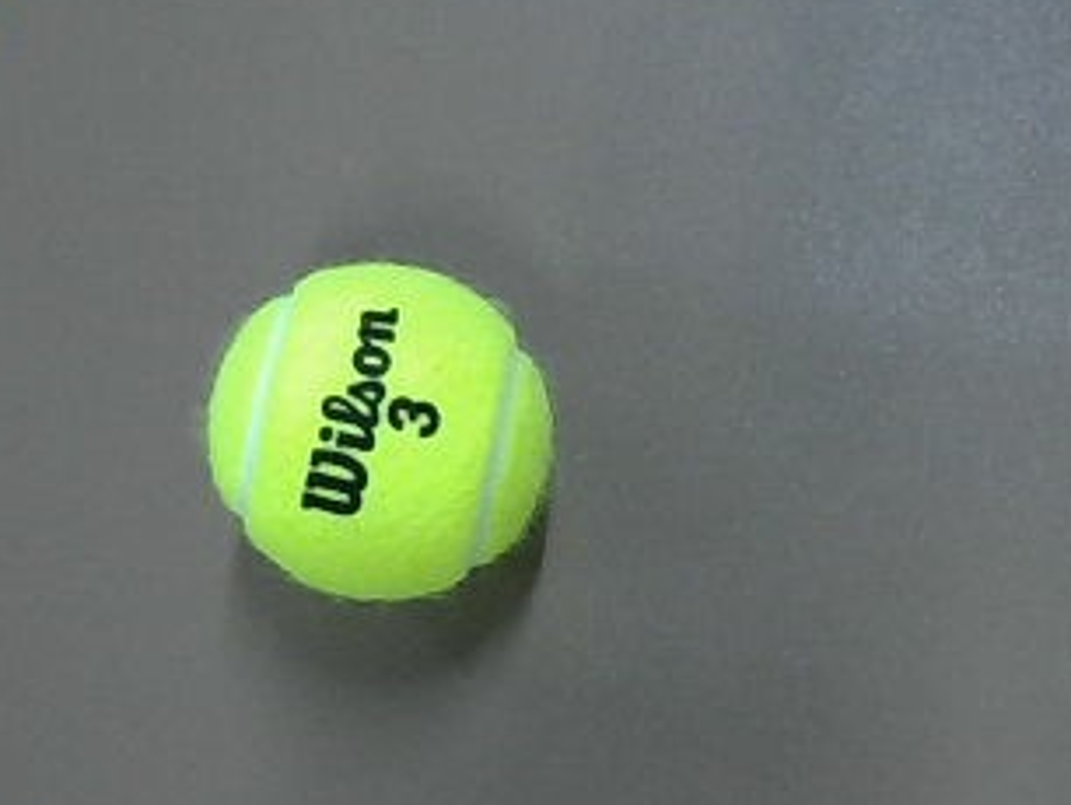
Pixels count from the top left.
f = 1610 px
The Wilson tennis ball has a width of 64 mm.
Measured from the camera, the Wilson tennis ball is 305 mm away.
